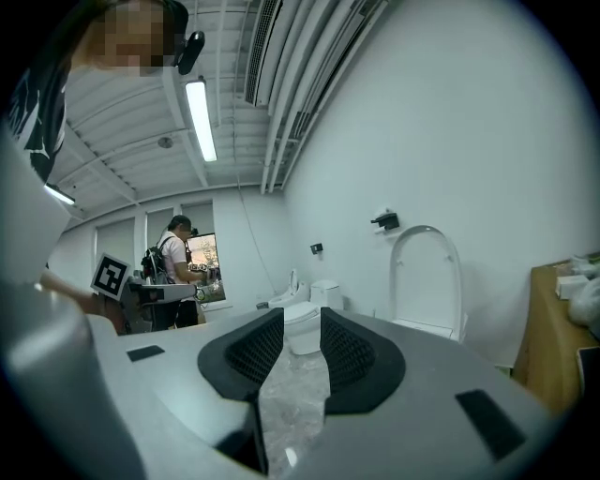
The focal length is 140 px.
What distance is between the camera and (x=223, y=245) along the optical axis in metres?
2.561

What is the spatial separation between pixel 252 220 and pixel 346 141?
2.255 m

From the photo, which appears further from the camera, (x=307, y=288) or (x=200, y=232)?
(x=200, y=232)

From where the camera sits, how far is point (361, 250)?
1.232 m

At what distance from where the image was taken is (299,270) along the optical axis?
2.820 meters

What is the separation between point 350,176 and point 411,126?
66.0cm

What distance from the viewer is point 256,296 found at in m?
2.534

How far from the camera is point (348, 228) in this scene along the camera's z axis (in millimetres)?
1357

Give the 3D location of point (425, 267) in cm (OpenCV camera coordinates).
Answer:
(59.2, 13.2, 54.4)

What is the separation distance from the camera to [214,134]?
1565 mm

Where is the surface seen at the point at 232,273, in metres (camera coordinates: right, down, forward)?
(-1.286, 0.631, 2.501)

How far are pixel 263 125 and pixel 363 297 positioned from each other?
8.235 feet

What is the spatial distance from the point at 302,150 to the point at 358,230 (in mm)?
1563

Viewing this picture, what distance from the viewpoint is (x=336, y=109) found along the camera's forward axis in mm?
1127

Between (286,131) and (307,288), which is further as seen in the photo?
(307,288)

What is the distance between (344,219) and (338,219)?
86 mm

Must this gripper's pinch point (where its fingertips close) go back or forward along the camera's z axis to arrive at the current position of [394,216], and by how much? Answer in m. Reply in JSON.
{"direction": "forward", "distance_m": 0.750}

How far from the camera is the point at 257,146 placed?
6.751 feet

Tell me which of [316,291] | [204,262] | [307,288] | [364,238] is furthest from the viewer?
[204,262]

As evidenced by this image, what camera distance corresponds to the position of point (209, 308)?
87.54 inches

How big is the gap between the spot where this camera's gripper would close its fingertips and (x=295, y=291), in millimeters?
2041

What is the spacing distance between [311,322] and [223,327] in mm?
1310

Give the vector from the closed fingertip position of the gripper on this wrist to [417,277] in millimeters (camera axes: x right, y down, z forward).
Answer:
(584, 130, 467)

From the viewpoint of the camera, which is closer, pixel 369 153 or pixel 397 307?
pixel 397 307

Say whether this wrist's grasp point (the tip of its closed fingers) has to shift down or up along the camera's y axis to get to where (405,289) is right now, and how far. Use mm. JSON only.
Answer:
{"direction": "down", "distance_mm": 207}

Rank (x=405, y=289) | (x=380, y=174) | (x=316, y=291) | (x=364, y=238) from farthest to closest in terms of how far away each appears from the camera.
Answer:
(x=316, y=291)
(x=364, y=238)
(x=380, y=174)
(x=405, y=289)

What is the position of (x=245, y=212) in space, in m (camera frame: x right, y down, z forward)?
(-1.139, -0.567, 2.808)
